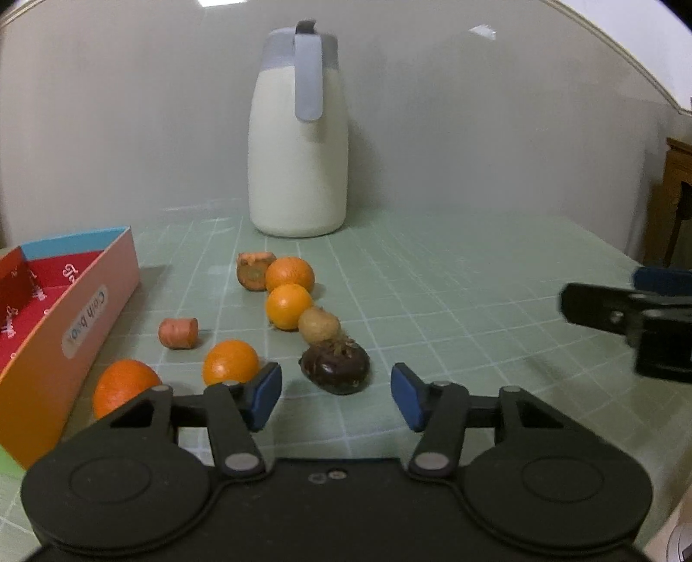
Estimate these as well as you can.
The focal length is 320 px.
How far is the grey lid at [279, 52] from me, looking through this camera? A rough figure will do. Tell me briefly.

Roughly 284 mm from the viewpoint.

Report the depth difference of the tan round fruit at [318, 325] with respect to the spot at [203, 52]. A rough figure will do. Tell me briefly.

Something like -165 mm.

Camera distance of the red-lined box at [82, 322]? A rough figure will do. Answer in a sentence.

I'd say 164 mm.

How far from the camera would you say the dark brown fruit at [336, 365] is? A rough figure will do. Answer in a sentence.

That's 169 mm.

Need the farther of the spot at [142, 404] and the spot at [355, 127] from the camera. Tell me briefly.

the spot at [355, 127]

